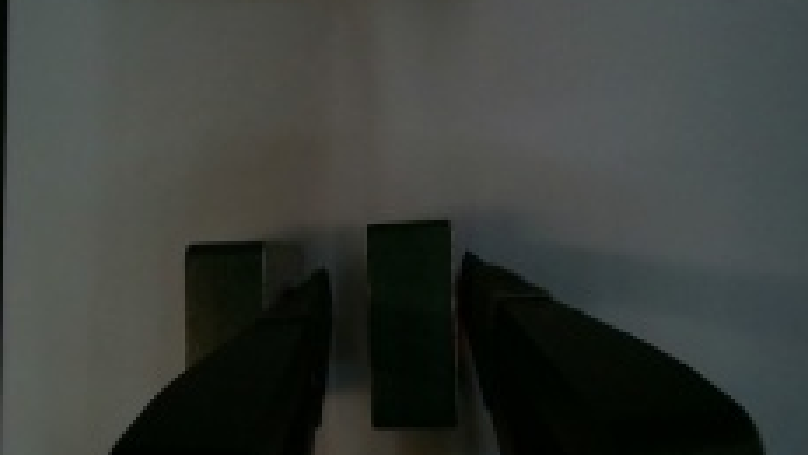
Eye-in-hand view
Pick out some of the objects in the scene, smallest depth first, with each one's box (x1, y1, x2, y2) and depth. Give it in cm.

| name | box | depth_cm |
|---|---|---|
| dark green block | [367, 220, 458, 427] | 12.8 |
| dark green block | [185, 242, 301, 368] | 13.2 |

